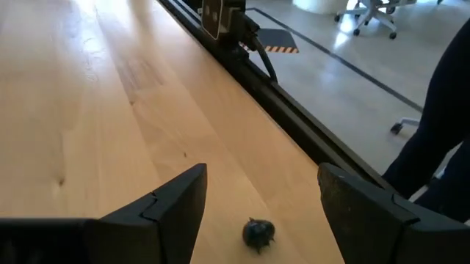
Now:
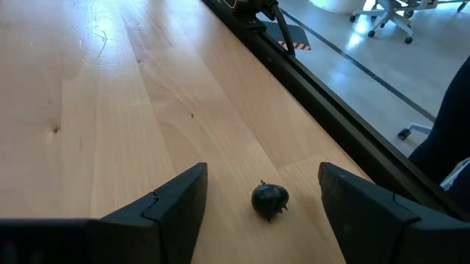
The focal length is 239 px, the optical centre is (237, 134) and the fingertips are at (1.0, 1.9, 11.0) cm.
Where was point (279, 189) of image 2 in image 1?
[266, 225]
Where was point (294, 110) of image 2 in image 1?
[278, 139]
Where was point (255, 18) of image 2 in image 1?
[238, 46]
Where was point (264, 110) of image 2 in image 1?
[251, 142]
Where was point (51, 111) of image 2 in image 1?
[55, 164]
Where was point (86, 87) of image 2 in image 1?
[85, 135]
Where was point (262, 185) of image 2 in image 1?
[251, 222]
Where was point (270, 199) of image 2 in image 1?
[259, 234]
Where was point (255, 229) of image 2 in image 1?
[246, 259]
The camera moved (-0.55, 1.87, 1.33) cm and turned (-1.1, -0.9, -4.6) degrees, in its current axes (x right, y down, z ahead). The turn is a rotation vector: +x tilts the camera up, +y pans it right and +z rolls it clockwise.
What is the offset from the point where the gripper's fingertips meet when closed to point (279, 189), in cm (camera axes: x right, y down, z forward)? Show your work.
Same point in image 1: (266, 225)
Lens distortion: small
With the camera's turn undone = (266, 225) rotated by (1.1, 0.9, 4.6) degrees = (262, 222)
Parallax in y = 222 - 189 = 33 px
Pixels from centre = 222 - 134 = 88 px
Depth = (focal length * move down - pixels from centre * move ahead) / parallax = (239 * 1.87 - 88 * 1.33) / 33 = (446.93 - 117.04) / 33 = 329.89 / 33 = 10.0 cm
Right of the camera = (x - centre x) * depth / focal length = (279 - 237) * 10.0 / 239 = 1.8 cm
Down from the camera = (y - centre y) * depth / focal length = (189 - 134) * 10.0 / 239 = 2.3 cm
From the fingertips = (right, down, depth) - fingertips = (1.8, 2.3, 10.0) - (1.0, 1.9, 11.0) = (0.8, 0.4, -1.0) cm
Between the fingers? yes
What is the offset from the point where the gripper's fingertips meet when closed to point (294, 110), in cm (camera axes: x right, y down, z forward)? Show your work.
Same point in image 1: (278, 139)
Lens distortion: small
With the camera's turn undone = (278, 139) rotated by (1.1, 0.9, 4.6) degrees = (282, 138)
Parallax in y = 138 - 110 = 28 px
Pixels from centre = 138 - 134 = 4 px
Depth = (focal length * move down - pixels from centre * move ahead) / parallax = (239 * 1.87 - 4 * 1.33) / 28 = (446.93 - 5.32) / 28 = 441.61 / 28 = 15.8 cm
Right of the camera = (x - centre x) * depth / focal length = (294 - 237) * 15.8 / 239 = 3.8 cm
Down from the camera = (y - centre y) * depth / focal length = (110 - 134) * 15.8 / 239 = -1.6 cm
From the fingertips = (right, down, depth) - fingertips = (3.8, -1.6, 15.8) - (1.0, 1.9, 11.0) = (2.8, -3.5, 4.8) cm
Between the fingers? no
